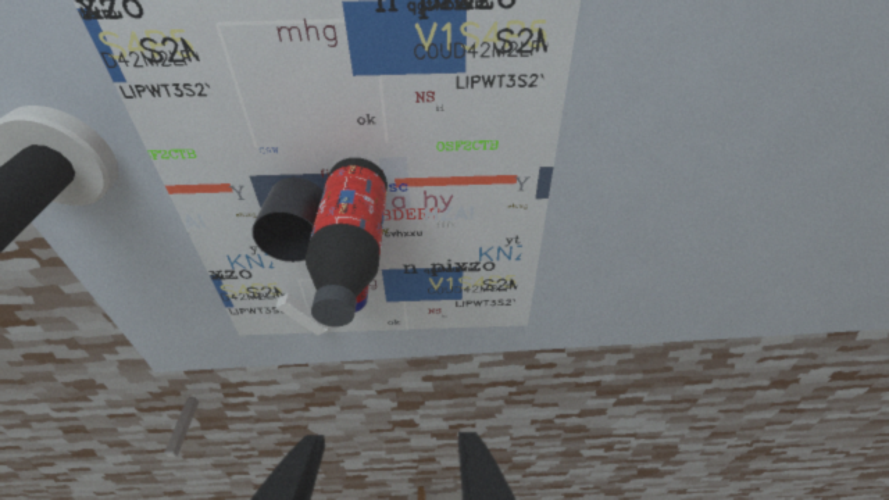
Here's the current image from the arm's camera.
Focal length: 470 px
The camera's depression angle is 48°.
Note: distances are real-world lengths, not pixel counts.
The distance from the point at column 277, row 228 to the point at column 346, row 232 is 14 cm.
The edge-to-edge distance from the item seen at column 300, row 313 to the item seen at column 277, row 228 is 11 cm.
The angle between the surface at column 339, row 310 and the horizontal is 1°.
